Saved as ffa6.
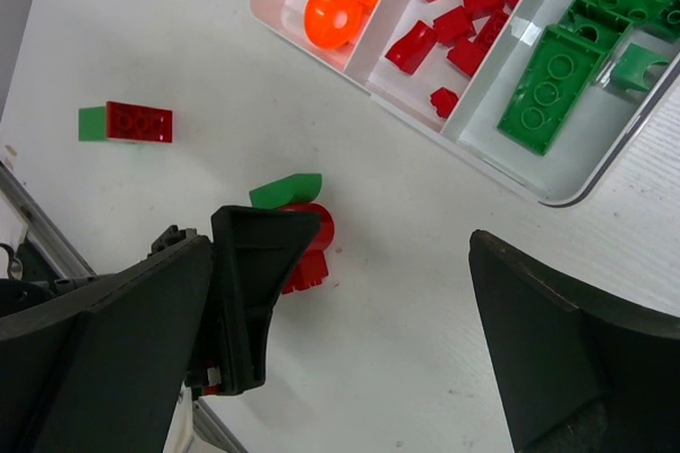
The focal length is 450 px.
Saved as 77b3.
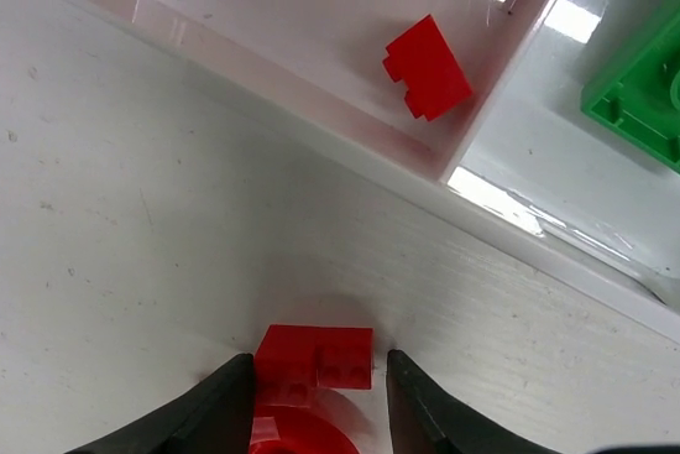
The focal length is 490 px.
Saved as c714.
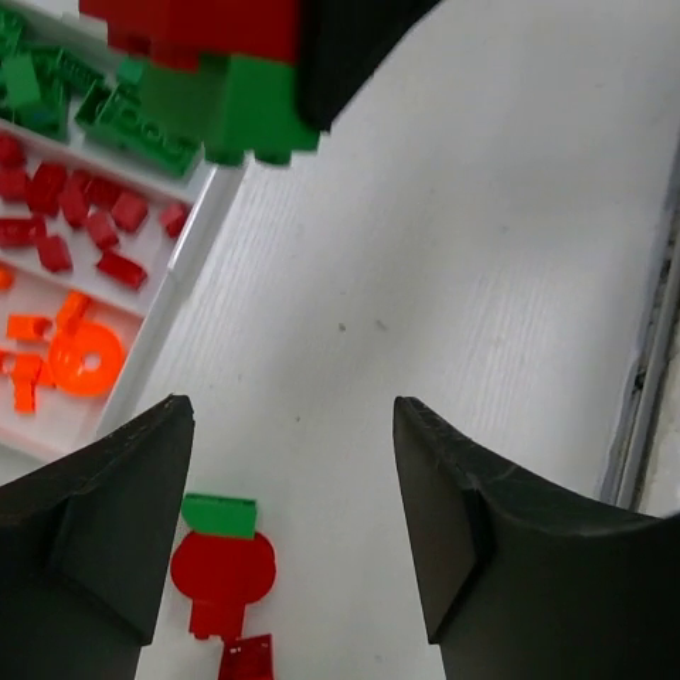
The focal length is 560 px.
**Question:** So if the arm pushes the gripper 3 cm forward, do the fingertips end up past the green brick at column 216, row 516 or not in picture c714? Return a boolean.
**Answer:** false

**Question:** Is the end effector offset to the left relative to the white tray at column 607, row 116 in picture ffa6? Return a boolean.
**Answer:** true

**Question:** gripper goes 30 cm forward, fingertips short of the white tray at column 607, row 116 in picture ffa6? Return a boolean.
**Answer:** false

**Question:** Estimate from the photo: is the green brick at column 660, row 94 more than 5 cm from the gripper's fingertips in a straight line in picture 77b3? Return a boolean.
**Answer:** true

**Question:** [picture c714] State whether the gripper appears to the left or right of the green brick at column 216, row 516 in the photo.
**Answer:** right

